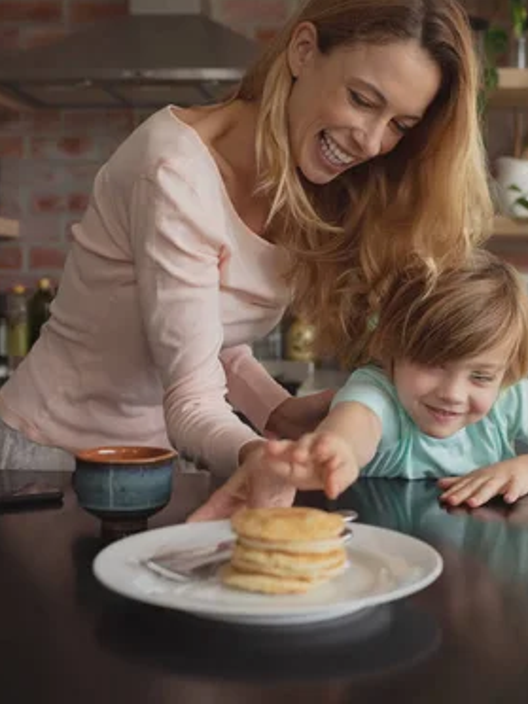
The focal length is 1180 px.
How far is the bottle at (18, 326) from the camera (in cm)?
355.3
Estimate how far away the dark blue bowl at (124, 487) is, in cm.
101.7
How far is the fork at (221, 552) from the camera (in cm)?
87.8
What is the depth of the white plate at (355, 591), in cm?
84.5
